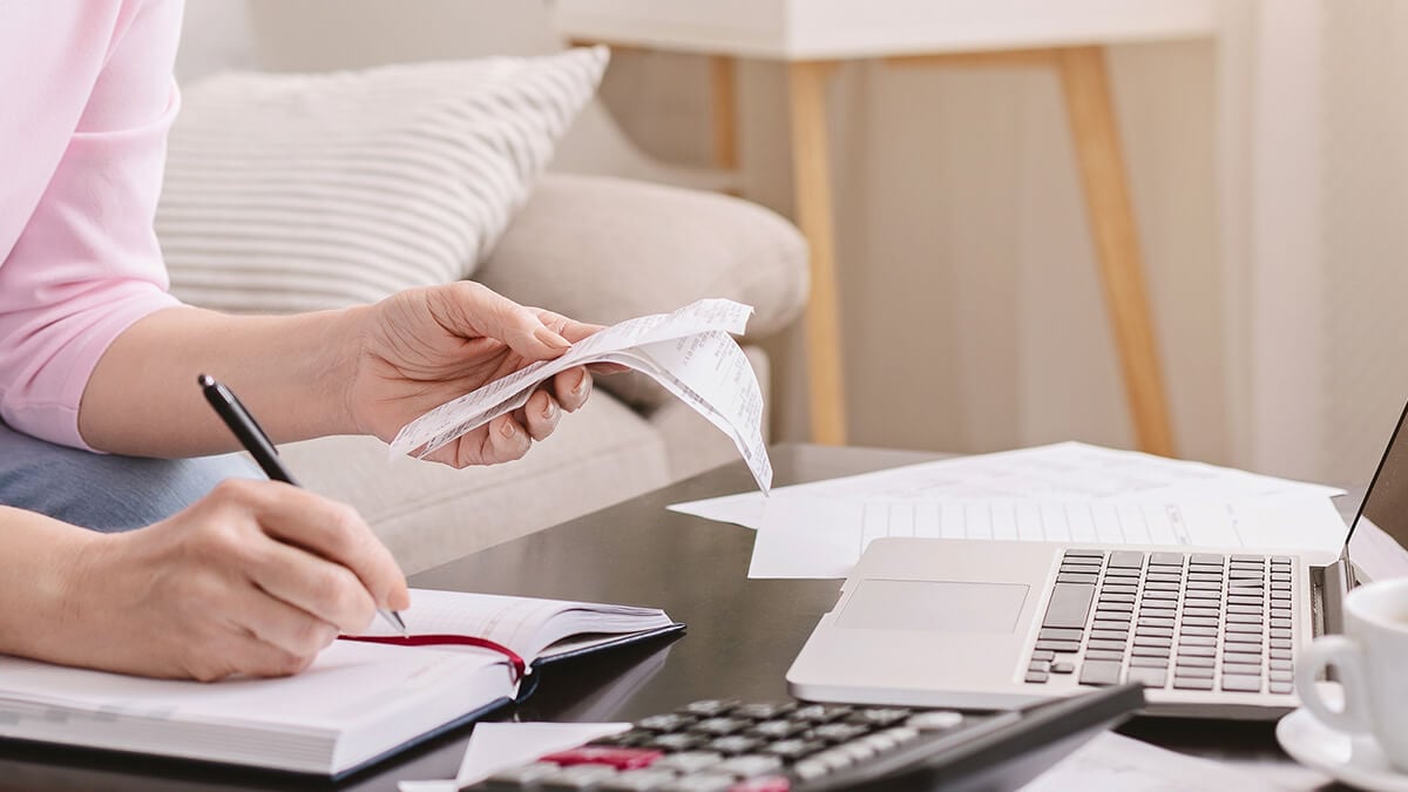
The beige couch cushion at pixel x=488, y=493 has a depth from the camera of 162.3 cm.
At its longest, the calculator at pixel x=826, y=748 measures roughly 23.0 cm.
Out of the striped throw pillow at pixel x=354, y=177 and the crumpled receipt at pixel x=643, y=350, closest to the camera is the crumpled receipt.
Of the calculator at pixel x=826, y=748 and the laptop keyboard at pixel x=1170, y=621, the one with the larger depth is the laptop keyboard.
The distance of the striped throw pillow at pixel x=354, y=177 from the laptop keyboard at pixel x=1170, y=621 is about 99.3 cm.
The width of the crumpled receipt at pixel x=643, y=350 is 9.0 cm.
